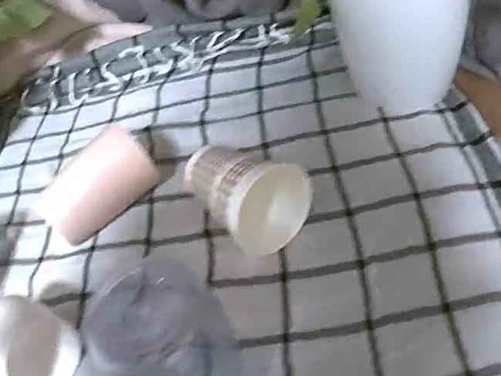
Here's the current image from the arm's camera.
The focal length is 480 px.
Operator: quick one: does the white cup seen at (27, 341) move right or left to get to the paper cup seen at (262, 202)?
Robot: right
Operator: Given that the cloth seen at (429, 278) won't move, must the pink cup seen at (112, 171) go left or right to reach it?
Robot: right
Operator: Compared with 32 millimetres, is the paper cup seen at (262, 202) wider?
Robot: yes
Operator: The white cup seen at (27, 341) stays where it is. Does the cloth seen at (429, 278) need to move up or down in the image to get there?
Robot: down
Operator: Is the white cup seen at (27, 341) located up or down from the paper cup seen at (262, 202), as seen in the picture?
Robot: down
